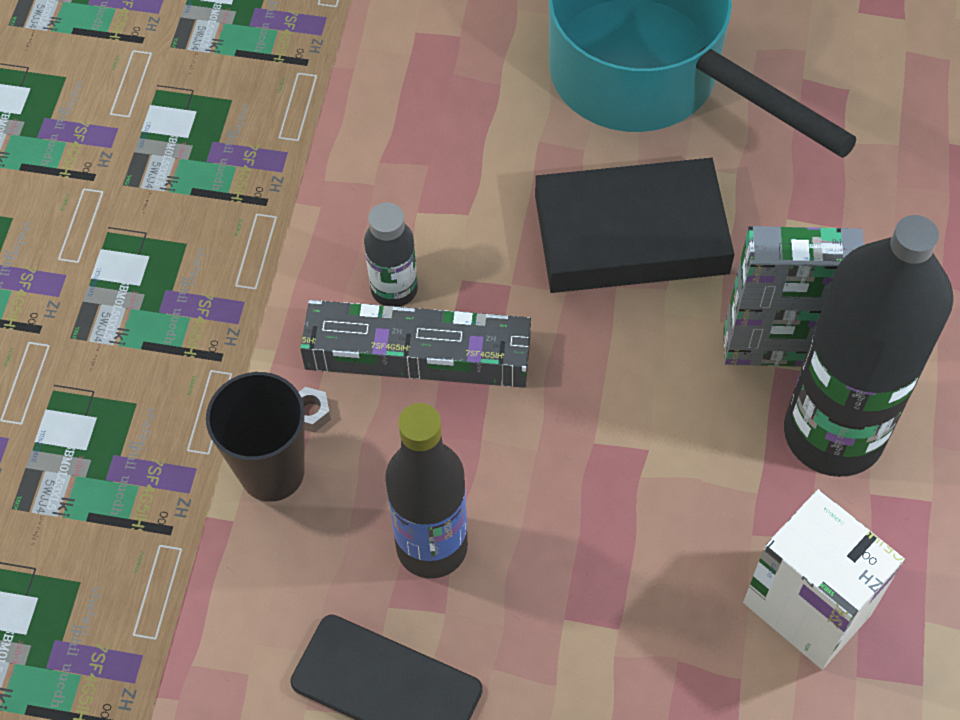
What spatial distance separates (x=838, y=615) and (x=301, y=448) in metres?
0.44

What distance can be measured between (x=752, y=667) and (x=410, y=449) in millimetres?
352

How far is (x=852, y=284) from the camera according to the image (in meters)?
1.16

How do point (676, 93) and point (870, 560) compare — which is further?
point (676, 93)

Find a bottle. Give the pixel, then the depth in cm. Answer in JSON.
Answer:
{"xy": [390, 256], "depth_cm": 137.6}

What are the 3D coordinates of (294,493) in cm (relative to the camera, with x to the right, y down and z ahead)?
(-15.7, 11.3, 136.3)

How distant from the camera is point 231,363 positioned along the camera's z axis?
222.7 centimetres

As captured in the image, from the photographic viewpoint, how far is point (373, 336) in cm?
139.0

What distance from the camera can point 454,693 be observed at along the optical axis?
4.167ft

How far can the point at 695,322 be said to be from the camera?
1438 mm

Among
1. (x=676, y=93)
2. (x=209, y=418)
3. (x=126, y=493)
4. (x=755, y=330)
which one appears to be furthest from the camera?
(x=126, y=493)

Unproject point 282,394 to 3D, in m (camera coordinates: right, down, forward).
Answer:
(-0.161, 0.028, 1.309)

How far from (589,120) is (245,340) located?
84.7 cm

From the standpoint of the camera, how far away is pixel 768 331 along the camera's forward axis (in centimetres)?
136.2

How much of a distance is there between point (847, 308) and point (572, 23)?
0.55 meters

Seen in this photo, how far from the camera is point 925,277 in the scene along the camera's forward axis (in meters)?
1.13

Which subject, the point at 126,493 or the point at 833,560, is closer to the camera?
the point at 833,560

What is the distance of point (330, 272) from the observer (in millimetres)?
1467
